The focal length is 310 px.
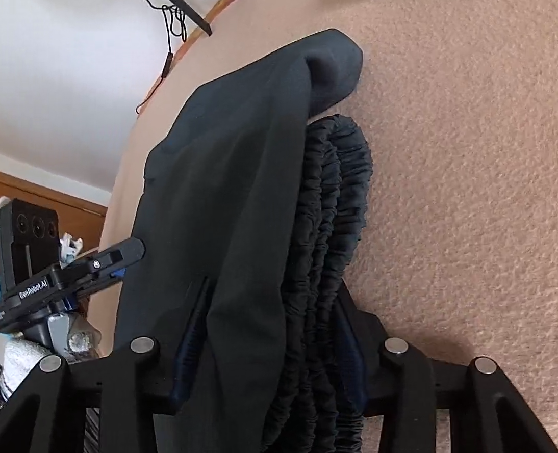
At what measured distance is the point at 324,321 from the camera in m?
0.099

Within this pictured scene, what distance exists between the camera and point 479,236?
0.256 ft

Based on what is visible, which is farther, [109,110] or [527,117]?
[109,110]

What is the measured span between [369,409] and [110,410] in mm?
57

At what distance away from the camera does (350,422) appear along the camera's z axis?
3.48 inches

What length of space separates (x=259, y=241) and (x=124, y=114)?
954 millimetres

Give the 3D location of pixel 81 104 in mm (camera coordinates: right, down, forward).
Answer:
(-621, -377, 801)

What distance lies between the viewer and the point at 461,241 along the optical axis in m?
0.082

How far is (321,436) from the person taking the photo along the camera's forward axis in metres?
0.087

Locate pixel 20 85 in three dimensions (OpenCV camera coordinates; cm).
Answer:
(-83.3, -44.1, 68.6)

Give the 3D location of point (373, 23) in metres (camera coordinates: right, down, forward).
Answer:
(0.050, -0.103, 0.133)

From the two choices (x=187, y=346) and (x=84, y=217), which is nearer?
(x=187, y=346)

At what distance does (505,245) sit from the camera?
7.1cm

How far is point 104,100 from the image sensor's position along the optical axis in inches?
30.77

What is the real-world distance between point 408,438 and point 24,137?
1.626 meters

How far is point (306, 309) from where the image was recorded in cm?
9.8

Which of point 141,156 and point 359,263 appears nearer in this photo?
point 359,263

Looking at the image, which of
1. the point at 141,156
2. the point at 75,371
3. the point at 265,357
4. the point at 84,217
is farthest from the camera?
the point at 84,217

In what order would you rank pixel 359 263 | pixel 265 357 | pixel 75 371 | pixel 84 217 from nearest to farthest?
pixel 75 371 < pixel 265 357 < pixel 359 263 < pixel 84 217

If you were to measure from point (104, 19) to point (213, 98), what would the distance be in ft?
1.739

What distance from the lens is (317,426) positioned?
0.291 feet

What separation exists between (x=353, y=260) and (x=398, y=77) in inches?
3.04
